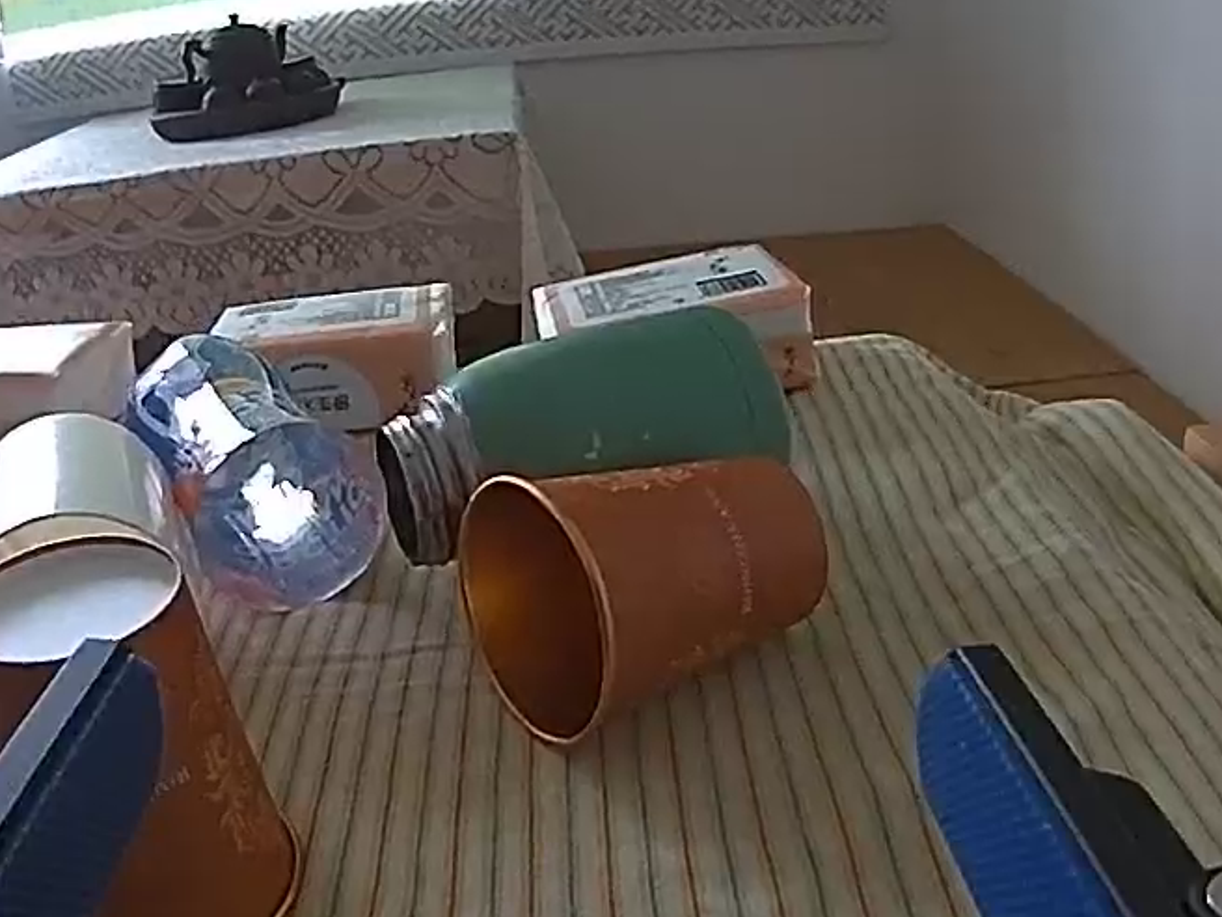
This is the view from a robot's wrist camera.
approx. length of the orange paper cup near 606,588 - 10.1 cm.
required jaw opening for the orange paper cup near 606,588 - 5.8 cm.
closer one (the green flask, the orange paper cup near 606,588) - The orange paper cup.
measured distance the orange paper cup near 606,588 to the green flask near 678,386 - 10.8 cm.
